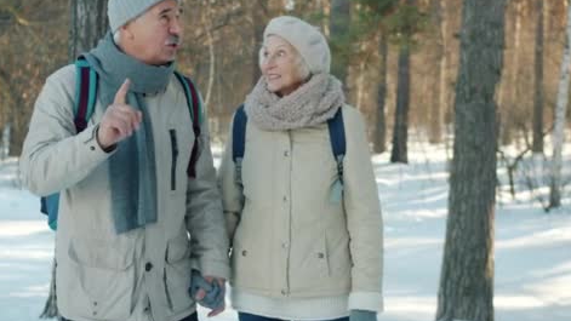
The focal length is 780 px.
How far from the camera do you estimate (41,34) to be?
1338 cm

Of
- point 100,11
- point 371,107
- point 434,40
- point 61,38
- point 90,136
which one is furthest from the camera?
point 371,107

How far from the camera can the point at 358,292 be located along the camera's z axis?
8.82 feet

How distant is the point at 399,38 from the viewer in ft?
29.4

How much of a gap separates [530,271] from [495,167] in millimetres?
2887

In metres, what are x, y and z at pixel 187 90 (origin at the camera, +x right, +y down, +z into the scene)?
(-0.33, -0.23, 2.60)

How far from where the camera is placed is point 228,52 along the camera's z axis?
67.6 ft

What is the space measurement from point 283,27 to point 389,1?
576 centimetres

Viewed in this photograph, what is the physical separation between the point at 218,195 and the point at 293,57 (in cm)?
56

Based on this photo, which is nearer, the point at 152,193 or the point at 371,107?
the point at 152,193

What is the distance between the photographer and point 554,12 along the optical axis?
17.6 metres

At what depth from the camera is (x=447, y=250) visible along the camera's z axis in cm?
564

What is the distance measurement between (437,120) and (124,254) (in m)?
28.9

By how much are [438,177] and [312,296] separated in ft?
46.7

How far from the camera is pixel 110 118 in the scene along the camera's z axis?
6.83 ft

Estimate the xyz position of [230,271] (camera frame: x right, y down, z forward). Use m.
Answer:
(-0.20, 0.41, 2.91)

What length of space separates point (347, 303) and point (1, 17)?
14230mm

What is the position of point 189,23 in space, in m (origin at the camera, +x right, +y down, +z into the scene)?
(-1.89, -2.71, 15.41)

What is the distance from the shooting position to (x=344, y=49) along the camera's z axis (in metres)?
8.99

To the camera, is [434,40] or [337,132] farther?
[434,40]

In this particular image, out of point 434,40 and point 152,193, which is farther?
point 434,40

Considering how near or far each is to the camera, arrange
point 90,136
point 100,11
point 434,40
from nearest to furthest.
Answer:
point 90,136 < point 100,11 < point 434,40

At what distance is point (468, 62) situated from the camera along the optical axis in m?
5.44
